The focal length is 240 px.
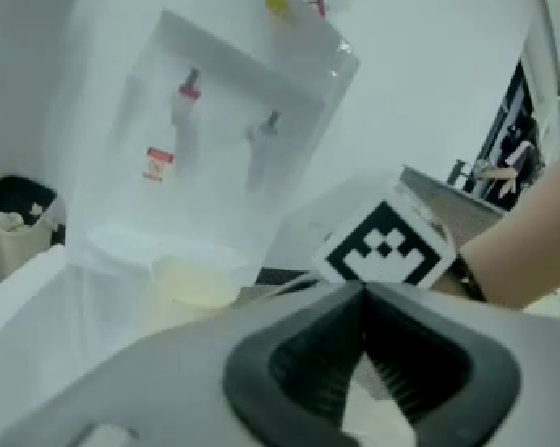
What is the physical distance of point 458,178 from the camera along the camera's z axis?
3.472ft

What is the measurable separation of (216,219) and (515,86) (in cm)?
302.2

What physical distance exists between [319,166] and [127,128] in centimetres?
71.0

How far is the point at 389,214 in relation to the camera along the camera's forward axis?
140 mm

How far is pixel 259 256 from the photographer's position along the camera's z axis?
429mm

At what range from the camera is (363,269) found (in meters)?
0.15

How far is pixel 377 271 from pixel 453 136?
1.41m

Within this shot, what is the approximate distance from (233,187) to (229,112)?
0.354 ft

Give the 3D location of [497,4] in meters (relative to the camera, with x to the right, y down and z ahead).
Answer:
(1.243, -1.288, 0.681)

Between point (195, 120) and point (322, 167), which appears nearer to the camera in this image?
point (195, 120)

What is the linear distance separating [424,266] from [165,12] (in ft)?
1.08

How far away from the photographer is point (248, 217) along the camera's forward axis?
1.294 feet

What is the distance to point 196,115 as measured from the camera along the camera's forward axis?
0.29m

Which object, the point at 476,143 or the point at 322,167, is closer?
the point at 322,167

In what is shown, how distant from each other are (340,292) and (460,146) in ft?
5.13

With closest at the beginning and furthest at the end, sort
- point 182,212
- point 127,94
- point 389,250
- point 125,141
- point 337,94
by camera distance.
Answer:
point 389,250 → point 127,94 → point 125,141 → point 337,94 → point 182,212

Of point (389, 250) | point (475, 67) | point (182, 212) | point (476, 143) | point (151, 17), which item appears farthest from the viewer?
point (476, 143)

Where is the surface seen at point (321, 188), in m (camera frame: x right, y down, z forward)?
(0.157, -0.133, 0.938)

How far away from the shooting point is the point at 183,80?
253 millimetres

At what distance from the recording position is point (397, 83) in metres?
0.80

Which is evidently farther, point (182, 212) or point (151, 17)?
point (182, 212)

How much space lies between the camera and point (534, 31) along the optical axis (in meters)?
0.96

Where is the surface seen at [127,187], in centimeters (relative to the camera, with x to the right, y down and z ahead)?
(-19.9, -3.8, 30.9)
